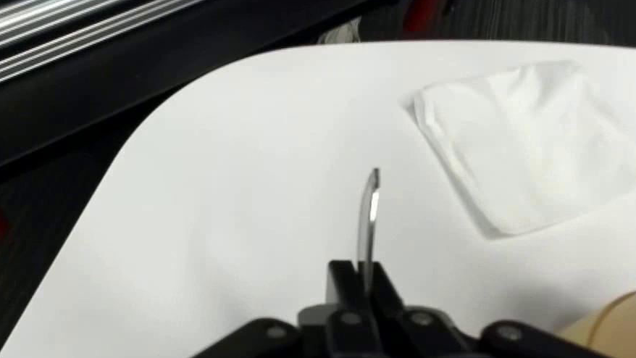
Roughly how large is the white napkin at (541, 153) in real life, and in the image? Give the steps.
Real size ≈ 10.0 cm
Opposite edges: (491, 75), (580, 214)
Size in pixels = √((580 − 491)² + (214 − 75)²) = 165 px
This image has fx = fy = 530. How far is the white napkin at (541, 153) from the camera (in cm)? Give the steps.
Distance from the camera = focal length × real size / size in pixels = 530 × 10.0 / 165 = 32.1 cm
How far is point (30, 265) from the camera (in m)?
1.075
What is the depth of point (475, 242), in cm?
28.7
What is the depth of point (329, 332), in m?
0.122
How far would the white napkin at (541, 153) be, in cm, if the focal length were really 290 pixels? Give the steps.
Distance from the camera = focal length × real size / size in pixels = 290 × 10.0 / 165 = 17.6 cm
